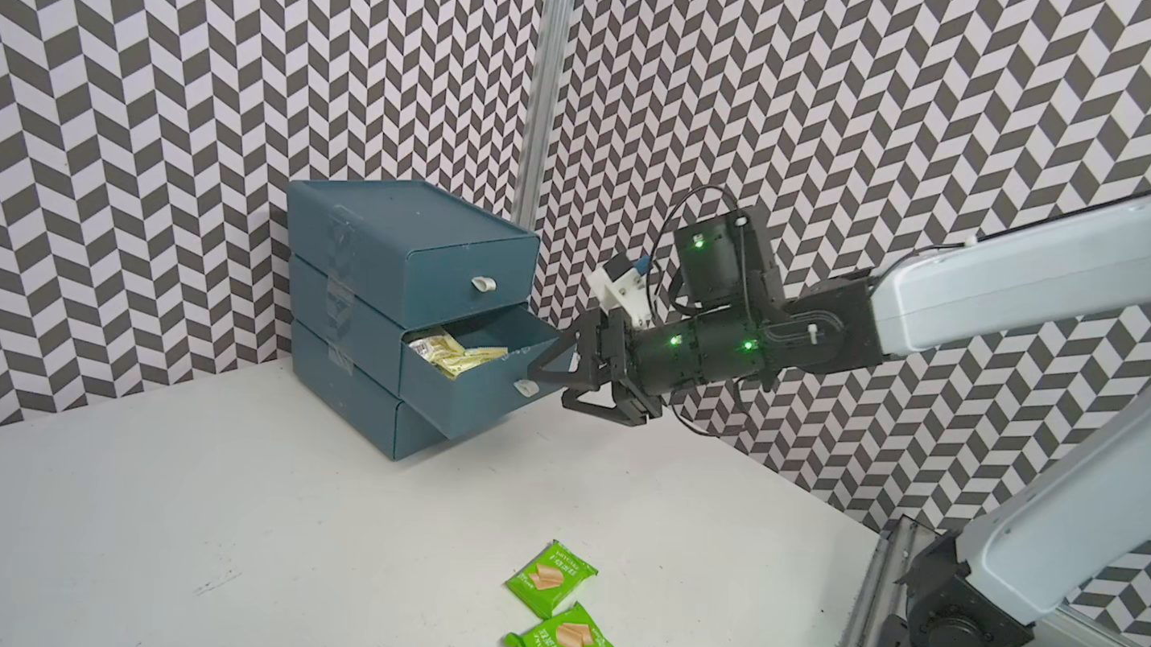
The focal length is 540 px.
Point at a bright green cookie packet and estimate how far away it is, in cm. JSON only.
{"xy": [552, 575], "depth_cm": 49.7}
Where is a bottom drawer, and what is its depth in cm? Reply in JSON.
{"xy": [385, 422], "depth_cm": 57.8}
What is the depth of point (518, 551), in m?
0.523
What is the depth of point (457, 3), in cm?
72.4
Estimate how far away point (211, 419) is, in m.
0.583
